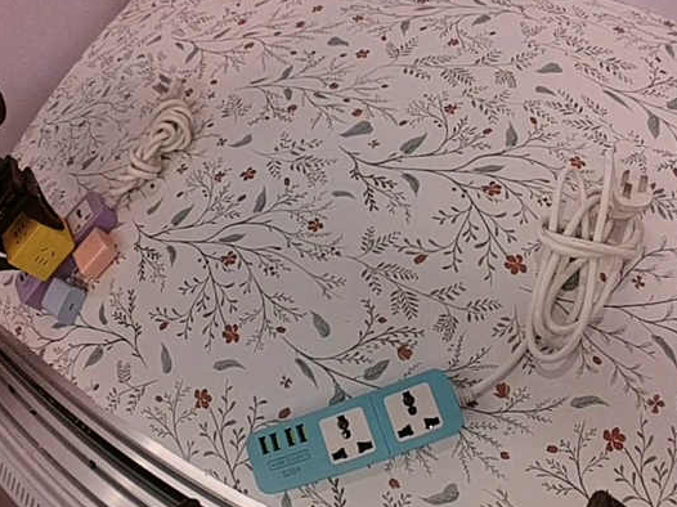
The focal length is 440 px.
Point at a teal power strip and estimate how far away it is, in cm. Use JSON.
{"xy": [411, 413], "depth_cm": 29.7}
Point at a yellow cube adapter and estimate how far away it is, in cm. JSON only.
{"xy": [36, 248], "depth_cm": 35.2}
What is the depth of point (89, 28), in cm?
63.0
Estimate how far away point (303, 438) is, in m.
0.30
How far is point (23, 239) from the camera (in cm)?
33.6
